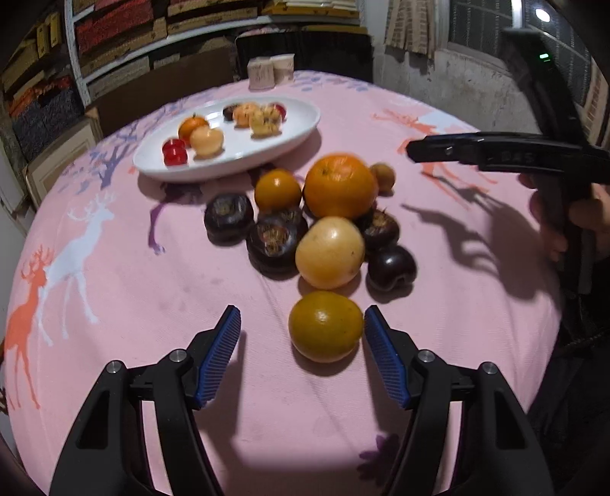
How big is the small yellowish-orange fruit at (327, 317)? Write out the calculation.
Actual size ~ 3.5 cm
Edge pixels: (312, 361), (337, 293)
Size in the image = sqrt((337 - 312)**2 + (361 - 293)**2) = 72 px
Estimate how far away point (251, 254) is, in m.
0.15
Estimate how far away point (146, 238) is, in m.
0.18
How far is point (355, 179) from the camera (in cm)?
13.2
